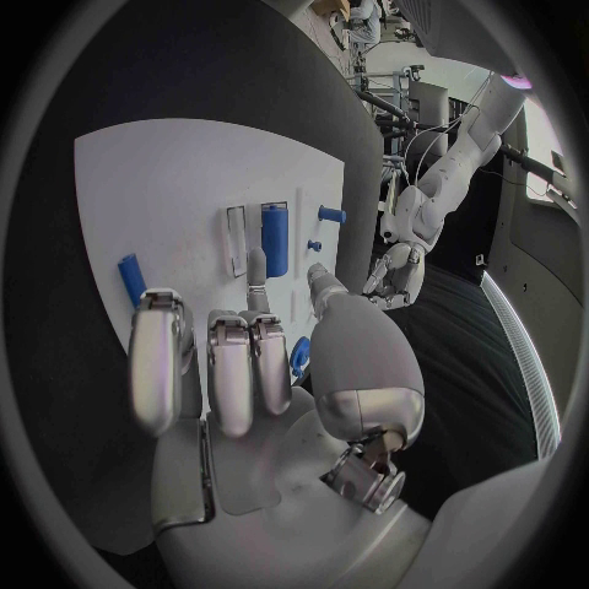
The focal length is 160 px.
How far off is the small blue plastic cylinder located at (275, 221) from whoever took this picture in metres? 0.154 m.
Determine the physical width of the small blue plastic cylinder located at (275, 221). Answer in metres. 0.027 m.
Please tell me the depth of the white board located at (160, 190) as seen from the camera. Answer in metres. 0.090 m.
